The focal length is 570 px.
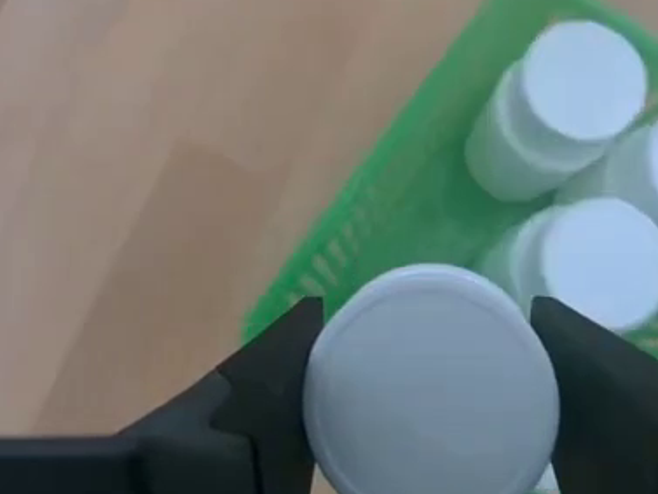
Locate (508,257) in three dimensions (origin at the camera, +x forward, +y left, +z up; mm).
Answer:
(177, -57, -3)

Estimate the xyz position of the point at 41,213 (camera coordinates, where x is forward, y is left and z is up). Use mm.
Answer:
(235, 116, 13)

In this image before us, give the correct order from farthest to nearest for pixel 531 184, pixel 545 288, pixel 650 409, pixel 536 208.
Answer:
pixel 536 208 → pixel 531 184 → pixel 545 288 → pixel 650 409

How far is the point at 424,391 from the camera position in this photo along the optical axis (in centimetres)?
8.1

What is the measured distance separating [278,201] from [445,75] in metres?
0.09

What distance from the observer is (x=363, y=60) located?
0.786ft

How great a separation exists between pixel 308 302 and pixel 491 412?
0.135 feet

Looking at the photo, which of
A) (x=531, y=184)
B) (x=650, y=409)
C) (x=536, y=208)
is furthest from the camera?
(x=536, y=208)

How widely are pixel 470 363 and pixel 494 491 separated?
0.02m

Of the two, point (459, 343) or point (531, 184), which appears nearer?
point (459, 343)

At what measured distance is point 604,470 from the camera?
0.238ft

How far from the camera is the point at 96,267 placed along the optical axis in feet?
0.75

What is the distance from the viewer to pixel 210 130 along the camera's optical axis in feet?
0.78

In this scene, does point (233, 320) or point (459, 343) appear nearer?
point (459, 343)

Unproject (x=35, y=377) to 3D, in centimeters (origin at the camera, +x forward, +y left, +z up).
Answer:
(22.4, 11.3, -5.1)

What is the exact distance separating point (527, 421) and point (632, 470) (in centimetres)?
1.6

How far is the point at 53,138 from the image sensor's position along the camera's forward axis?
0.24m

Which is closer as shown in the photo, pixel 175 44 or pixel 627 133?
pixel 627 133

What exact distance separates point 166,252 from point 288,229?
0.05m

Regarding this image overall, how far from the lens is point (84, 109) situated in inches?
9.49

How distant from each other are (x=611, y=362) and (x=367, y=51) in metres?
0.19

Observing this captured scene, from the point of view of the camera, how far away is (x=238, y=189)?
233 millimetres

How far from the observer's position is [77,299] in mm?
228
